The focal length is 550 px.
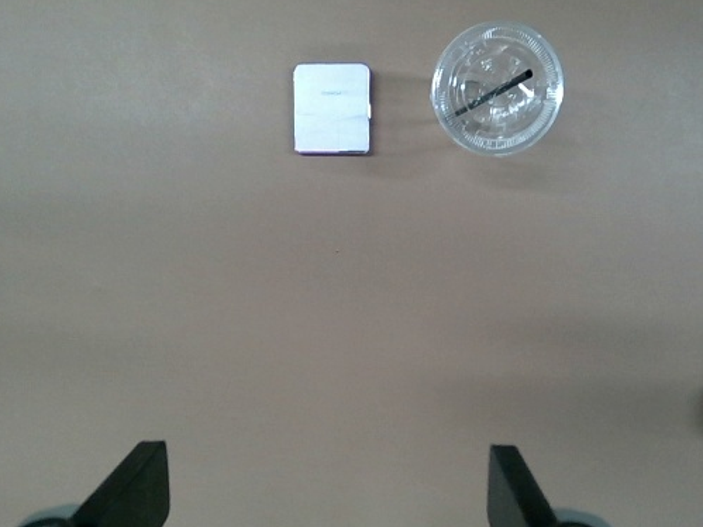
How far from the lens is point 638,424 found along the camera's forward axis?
23.09 inches

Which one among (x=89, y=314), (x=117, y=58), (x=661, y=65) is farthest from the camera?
(x=89, y=314)

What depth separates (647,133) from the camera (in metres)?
0.537

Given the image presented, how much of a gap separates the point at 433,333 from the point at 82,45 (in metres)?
0.469

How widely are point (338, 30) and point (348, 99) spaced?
72 mm

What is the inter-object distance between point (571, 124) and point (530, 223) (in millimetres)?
107

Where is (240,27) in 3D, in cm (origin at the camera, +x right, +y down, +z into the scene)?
(-11.1, -23.7, 54.7)

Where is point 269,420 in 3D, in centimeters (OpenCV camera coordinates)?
(-9.1, 17.6, 61.3)

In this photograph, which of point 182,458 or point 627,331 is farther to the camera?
point 182,458

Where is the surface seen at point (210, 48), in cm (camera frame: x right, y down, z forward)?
(-14.2, -21.7, 55.2)

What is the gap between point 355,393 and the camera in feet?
1.974

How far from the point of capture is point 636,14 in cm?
52.0

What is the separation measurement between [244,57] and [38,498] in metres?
0.556

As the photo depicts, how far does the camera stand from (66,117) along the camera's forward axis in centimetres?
57.2

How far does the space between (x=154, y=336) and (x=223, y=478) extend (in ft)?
0.597

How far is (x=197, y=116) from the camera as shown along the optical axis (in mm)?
564

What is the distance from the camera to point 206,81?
0.558 meters

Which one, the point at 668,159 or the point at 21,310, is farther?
the point at 21,310

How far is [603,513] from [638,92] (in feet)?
1.514

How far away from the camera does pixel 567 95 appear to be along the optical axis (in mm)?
536

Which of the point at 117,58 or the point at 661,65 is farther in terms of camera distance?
the point at 117,58

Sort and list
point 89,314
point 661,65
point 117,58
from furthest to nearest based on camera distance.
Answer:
point 89,314, point 117,58, point 661,65

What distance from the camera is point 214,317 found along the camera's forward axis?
1.961ft
